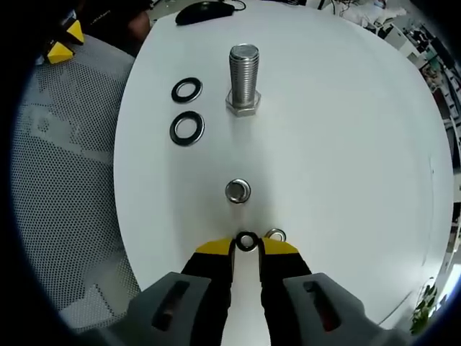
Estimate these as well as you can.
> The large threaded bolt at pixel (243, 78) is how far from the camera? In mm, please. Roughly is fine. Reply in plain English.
Along the camera's viewing axis, the large threaded bolt at pixel (243, 78) is 88 mm out.
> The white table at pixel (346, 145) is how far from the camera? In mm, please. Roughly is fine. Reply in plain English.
Along the camera's viewing axis, the white table at pixel (346, 145) is 130 mm out.
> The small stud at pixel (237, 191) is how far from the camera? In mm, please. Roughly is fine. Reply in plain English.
Along the camera's viewing axis, the small stud at pixel (237, 191) is 123 mm out.
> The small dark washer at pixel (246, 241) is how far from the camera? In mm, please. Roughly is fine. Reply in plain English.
Along the camera's viewing axis, the small dark washer at pixel (246, 241) is 120 mm out.
